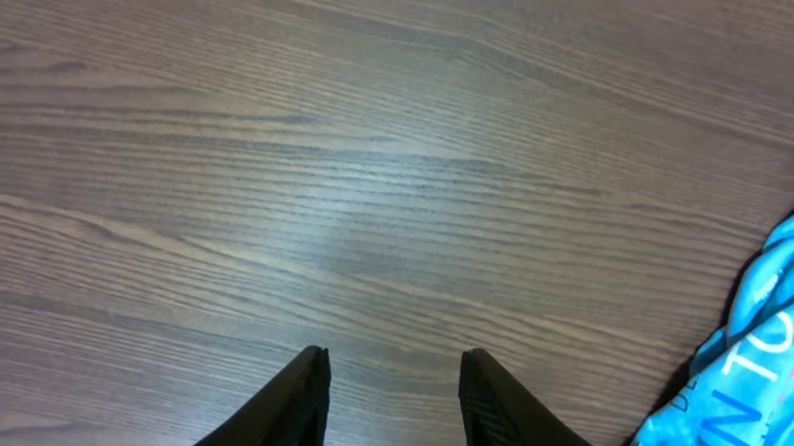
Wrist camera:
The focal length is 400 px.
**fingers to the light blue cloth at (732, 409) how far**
About 37.1 centimetres from the light blue cloth.

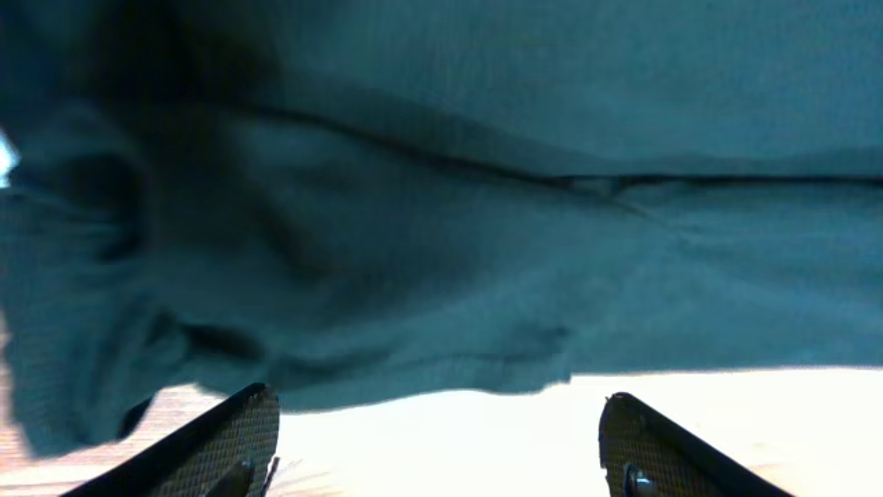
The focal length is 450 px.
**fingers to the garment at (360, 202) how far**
About 8.2 centimetres from the garment.

